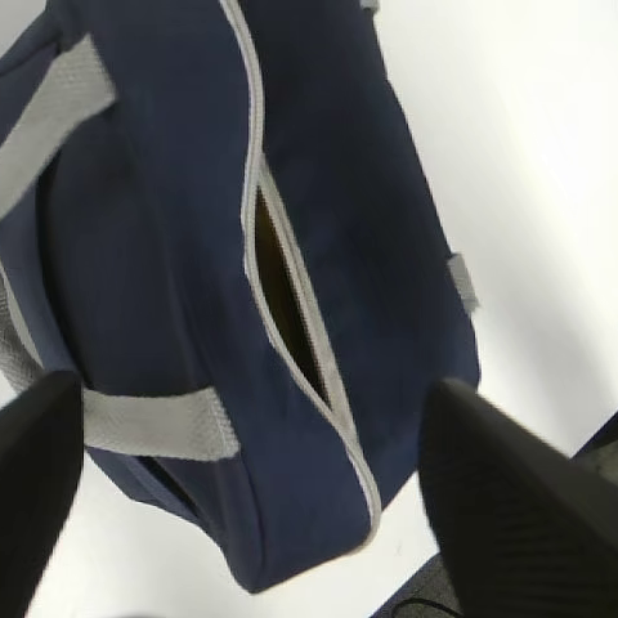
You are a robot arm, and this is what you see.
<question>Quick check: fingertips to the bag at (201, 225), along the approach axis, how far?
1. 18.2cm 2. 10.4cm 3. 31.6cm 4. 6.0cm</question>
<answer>4.</answer>
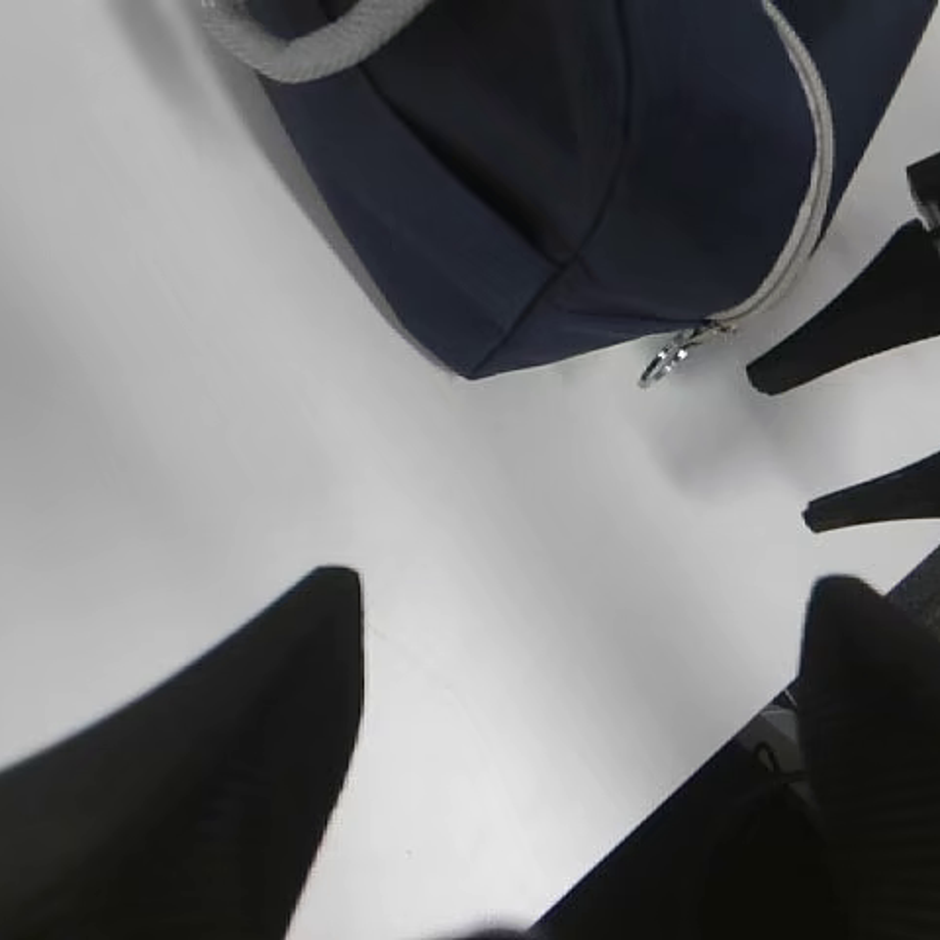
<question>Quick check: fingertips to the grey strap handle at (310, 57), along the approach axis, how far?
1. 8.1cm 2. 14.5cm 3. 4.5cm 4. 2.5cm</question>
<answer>2.</answer>
